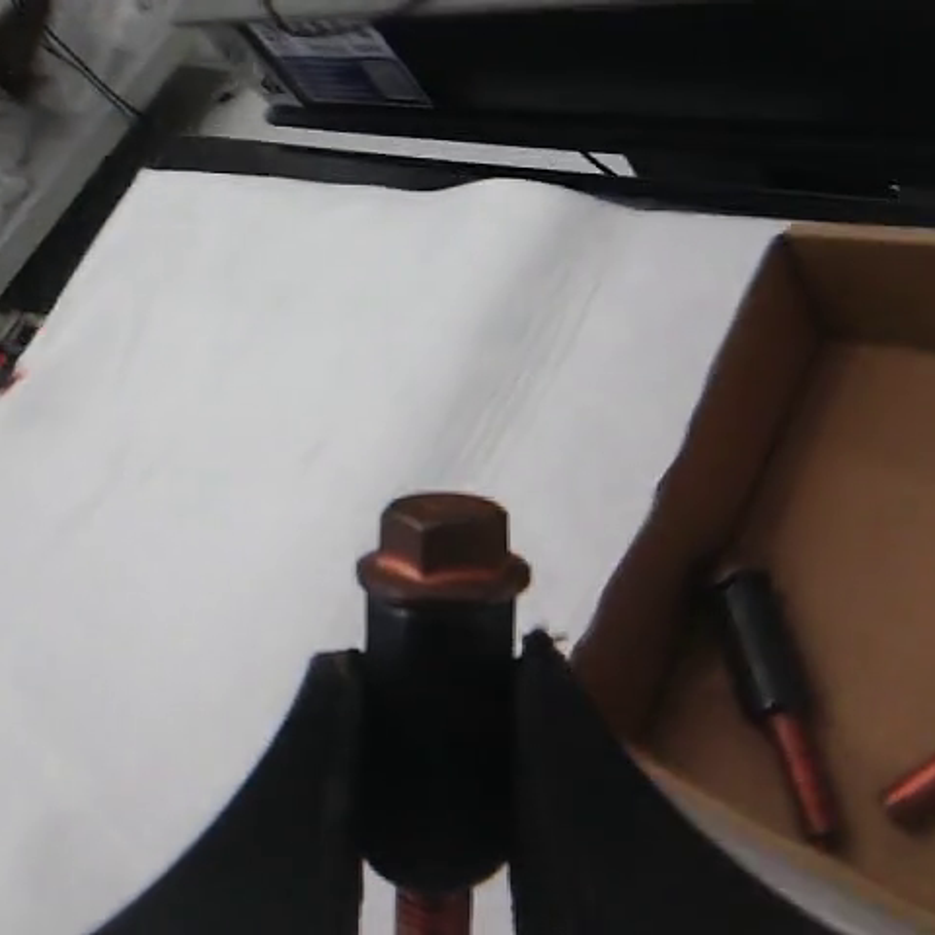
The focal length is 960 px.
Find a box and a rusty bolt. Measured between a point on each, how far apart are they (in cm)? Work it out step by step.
Box: pixel (860, 456), depth ≈ 28.5 cm
Rusty bolt: pixel (441, 540), depth ≈ 10.3 cm
Gap across the image ≈ 12.7 cm
Depth gap = 28.5 - 10.3 = 18.2 cm
Total distance = √(gap across the image² + depth gap²) = √(12.7² + 18.2²) = 22.2 cm
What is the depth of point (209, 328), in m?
0.529
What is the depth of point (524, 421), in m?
0.368
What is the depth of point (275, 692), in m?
0.370
